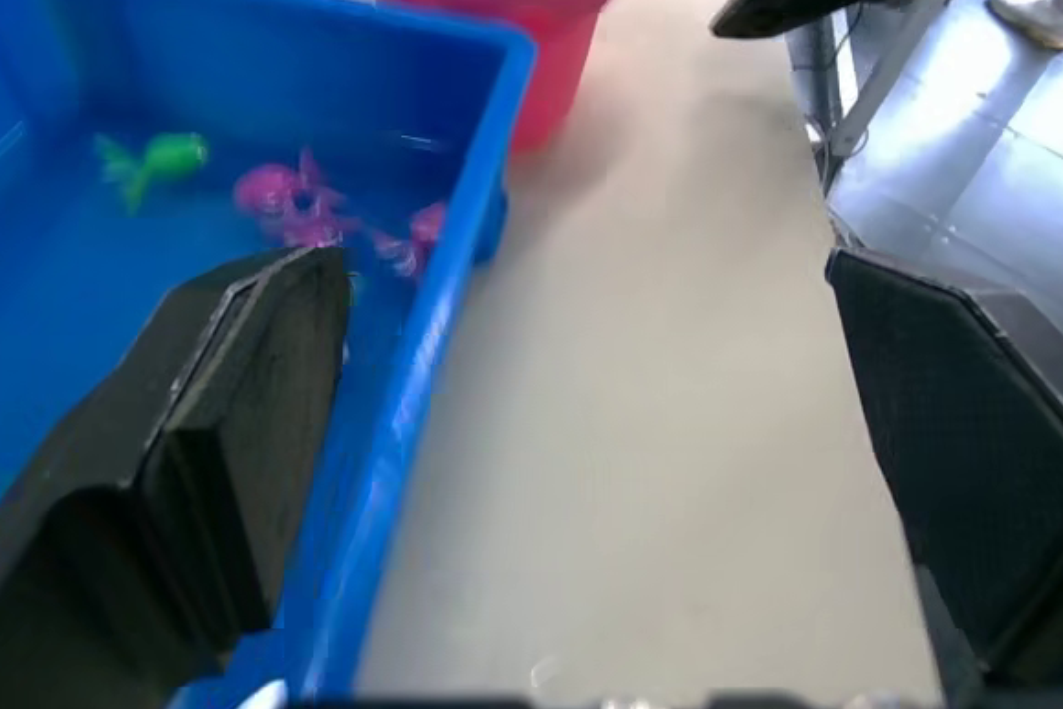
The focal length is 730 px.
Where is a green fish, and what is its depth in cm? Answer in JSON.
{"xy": [171, 158], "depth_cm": 27.0}
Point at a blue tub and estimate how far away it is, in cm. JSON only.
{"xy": [90, 39], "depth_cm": 26.3}
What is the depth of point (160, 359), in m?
0.062
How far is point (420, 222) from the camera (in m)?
0.268
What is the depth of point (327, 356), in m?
0.088
